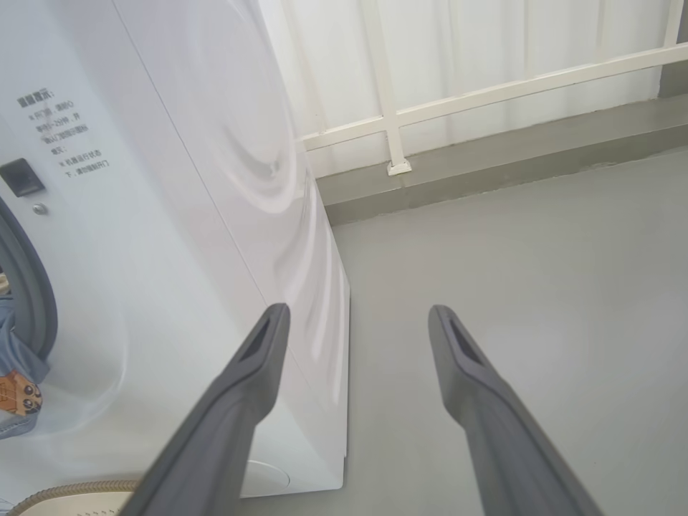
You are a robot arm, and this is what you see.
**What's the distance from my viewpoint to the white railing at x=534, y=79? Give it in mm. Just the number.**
1041

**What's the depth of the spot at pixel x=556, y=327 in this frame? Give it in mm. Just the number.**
582

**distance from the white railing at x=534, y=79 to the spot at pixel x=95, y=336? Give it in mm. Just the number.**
1215

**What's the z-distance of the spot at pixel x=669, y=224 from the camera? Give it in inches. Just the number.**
28.0

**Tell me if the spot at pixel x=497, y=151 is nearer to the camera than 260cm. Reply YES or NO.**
YES

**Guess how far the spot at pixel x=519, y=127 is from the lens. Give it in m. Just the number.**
1.184

